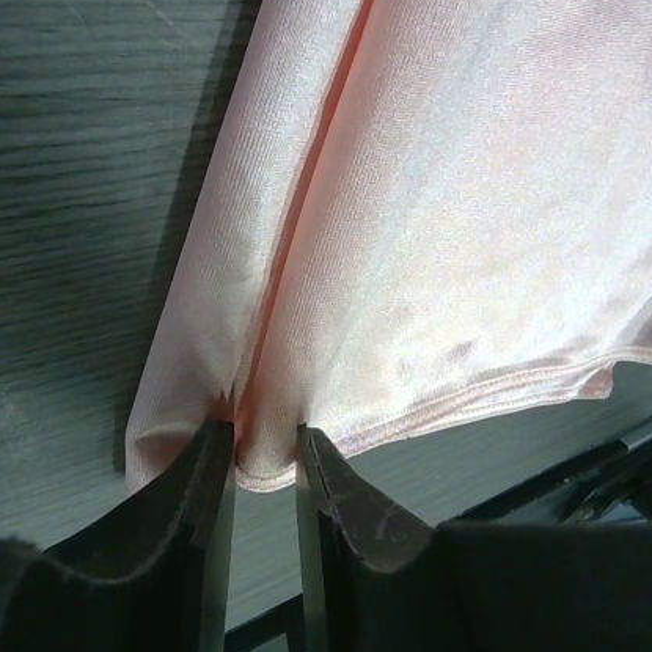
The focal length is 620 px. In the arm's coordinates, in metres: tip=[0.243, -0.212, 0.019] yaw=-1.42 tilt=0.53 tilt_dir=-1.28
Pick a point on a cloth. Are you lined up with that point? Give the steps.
Cloth: at (486, 190)
Spot straight below the gripper: (254, 423)
Offset right in the image ≈ 0.065 m
Offset up in the image ≈ 0.043 m
Image right, in the arm's axes = (cos(yaw), sin(yaw)) = (cos(-1.42), sin(-1.42)) = (0.150, -0.989)
Image up, in the arm's axes = (-sin(yaw), cos(yaw)) = (0.989, 0.150)
Move = offset right * image right + offset up * image up = 0.065 * (0.150, -0.989) + 0.043 * (0.989, 0.150) = (0.052, -0.058) m
Goal = tip + move = (0.243, -0.212) + (0.052, -0.058) = (0.295, -0.270) m
Distance to move = sqrt(0.052^2 + (-0.058)^2) = 0.078 m
Lined up (within 0.02 m)? 0.078 >= 0.02, so no
